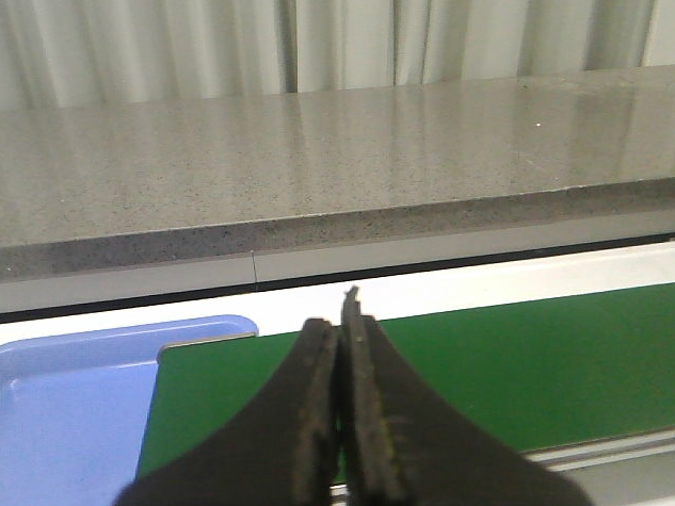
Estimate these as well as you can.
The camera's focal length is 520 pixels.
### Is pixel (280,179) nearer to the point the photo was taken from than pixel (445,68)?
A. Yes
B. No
A. Yes

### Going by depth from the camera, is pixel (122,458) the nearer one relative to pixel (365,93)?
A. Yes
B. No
A. Yes

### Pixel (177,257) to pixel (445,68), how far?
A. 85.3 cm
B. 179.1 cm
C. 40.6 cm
A. 85.3 cm

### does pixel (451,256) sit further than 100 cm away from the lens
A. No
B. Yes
A. No

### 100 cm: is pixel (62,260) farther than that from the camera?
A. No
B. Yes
A. No

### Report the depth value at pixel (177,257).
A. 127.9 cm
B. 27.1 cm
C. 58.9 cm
C. 58.9 cm

